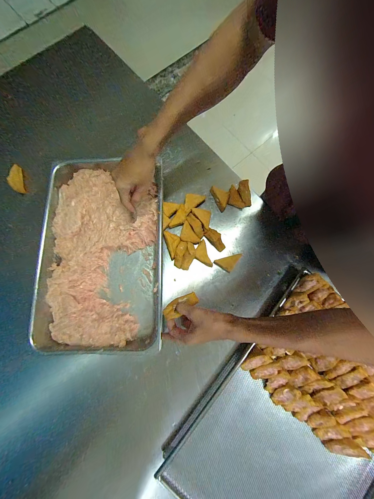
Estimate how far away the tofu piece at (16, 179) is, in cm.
60.8
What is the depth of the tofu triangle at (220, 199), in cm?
59.8
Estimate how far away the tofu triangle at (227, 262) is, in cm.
56.8
